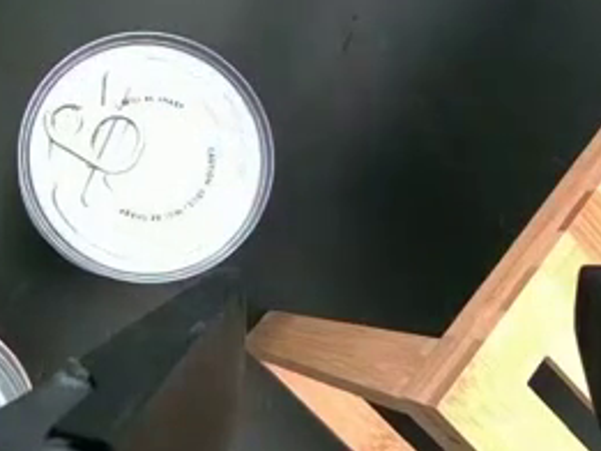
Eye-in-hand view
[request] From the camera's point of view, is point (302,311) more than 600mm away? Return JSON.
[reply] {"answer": false}
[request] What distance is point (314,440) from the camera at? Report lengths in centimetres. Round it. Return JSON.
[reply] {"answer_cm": 34}
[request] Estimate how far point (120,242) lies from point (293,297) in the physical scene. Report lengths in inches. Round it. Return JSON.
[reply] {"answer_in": 4}
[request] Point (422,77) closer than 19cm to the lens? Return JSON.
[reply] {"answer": false}
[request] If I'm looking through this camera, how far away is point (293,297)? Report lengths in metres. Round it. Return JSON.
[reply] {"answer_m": 0.34}
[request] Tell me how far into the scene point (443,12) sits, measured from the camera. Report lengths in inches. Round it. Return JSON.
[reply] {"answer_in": 15}
